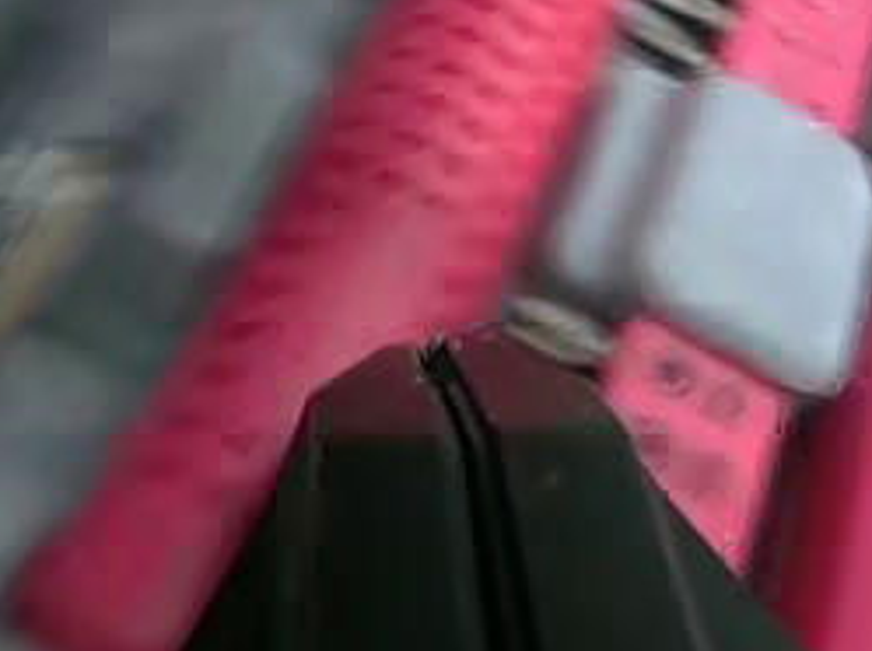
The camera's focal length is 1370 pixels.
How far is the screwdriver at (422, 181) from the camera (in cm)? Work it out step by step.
Physical size ≈ 2.1 cm
Opposite edges: (319, 115), (519, 244)
Apparent size = √((519 - 319)² + (244 - 115)²) = 238 px
Distance from the camera = focal length · physical size / apparent size = 1370 · 2.1 / 238 = 12.1 cm
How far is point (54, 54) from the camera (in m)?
0.117
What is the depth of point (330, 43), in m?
0.130
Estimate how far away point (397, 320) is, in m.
0.110
